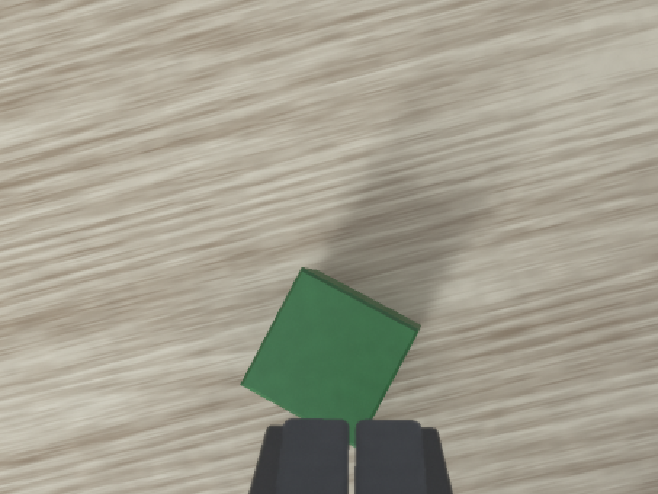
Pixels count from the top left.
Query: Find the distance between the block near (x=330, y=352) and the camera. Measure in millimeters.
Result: 193 mm.
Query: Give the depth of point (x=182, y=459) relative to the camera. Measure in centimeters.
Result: 22.6 cm.
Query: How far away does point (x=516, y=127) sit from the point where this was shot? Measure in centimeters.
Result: 22.0 cm.
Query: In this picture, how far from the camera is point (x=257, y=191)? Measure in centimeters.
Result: 22.7 cm.
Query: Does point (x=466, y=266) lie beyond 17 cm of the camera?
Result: Yes.
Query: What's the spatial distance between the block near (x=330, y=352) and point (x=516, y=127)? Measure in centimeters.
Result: 7.6 cm.
